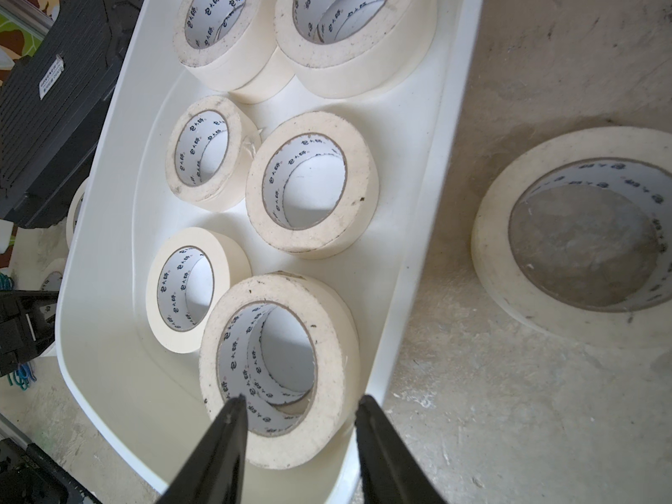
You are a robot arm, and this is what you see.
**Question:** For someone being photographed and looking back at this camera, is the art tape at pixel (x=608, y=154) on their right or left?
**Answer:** left

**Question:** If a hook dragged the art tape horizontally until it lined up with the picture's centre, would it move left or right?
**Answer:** left

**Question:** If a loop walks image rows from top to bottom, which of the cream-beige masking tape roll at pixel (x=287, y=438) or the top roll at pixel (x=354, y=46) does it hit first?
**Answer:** the top roll

